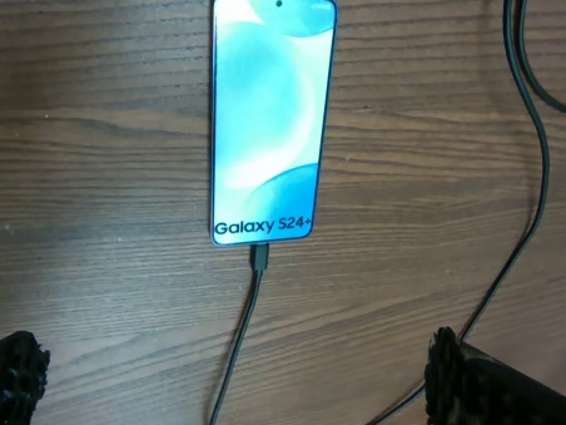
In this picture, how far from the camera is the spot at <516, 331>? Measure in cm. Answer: I'd estimate 46.4 cm.
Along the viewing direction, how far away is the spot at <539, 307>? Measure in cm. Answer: Roughly 46.0 cm from the viewpoint.
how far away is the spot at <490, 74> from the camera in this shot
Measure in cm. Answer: 31.5 cm or so.
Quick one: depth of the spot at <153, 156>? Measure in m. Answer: Close to 0.244 m.
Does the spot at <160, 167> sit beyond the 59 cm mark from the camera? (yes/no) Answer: no
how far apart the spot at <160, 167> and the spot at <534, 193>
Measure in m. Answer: Just about 0.329 m.
